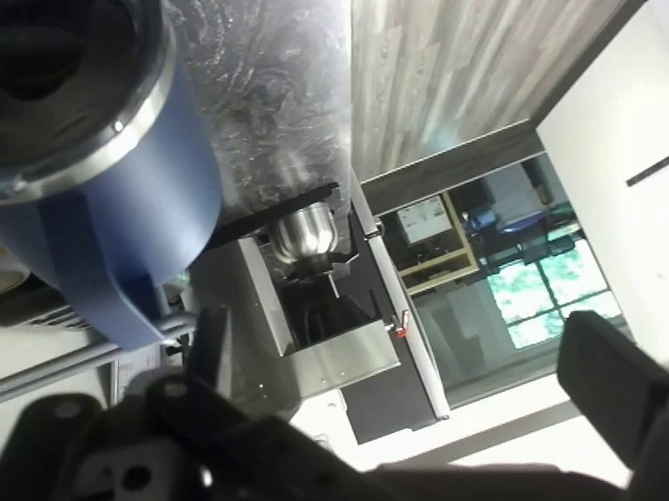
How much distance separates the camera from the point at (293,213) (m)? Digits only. 1.600
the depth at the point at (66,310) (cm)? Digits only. 84.5
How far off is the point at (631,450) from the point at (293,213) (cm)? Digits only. 148.0
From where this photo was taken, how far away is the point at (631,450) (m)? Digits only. 0.137
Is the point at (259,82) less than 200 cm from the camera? Yes.
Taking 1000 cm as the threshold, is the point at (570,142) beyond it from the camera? No.
